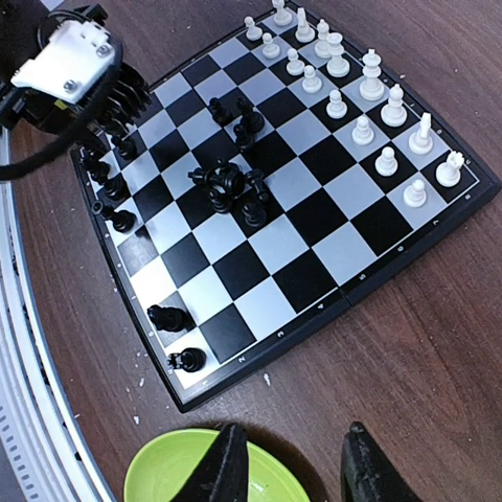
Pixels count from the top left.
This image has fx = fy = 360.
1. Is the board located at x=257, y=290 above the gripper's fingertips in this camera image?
Yes.
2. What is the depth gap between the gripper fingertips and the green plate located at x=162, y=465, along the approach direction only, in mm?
76 mm.
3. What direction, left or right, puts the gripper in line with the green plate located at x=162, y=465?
Left.
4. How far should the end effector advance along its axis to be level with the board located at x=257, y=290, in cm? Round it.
14 cm.
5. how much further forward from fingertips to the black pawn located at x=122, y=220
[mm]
187 mm.
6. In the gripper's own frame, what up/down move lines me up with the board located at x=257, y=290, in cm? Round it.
3 cm down.
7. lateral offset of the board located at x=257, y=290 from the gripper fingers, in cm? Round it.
2 cm to the left.
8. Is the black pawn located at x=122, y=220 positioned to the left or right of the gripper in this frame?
Left.
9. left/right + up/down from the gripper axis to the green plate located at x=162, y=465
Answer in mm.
97 mm to the left and 153 mm down.
